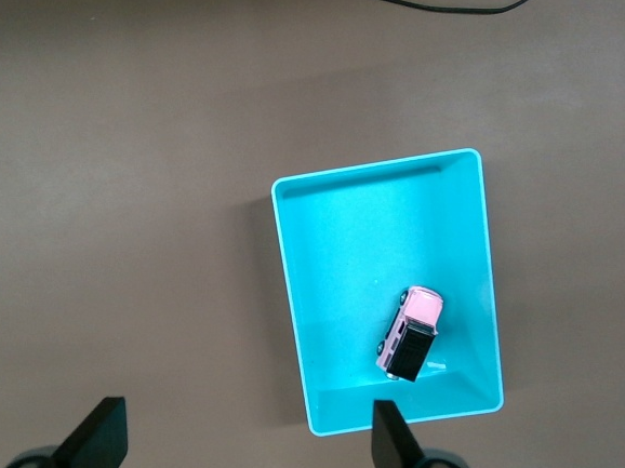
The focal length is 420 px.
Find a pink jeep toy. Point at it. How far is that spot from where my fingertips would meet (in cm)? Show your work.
Where the fingertips would meet: at (253, 408), depth ~ 16.4 cm
Pink jeep toy: at (402, 351), depth ~ 54.7 cm
Forward = object depth - fingertip depth = 54.7 - 16.4 = 38.3 cm
Right of the fingertips ~ 17.0 cm
Down from the fingertips ~ 6.5 cm
Straight-line distance = sqrt(forward**2 + right**2 + down**2) = sqrt(38.3**2 + 17.0**2 + 6.5**2) = 42.4 cm
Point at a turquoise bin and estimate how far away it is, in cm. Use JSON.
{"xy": [371, 230], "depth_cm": 57.9}
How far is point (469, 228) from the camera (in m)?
0.519
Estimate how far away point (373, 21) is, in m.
0.541
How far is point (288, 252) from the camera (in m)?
0.575
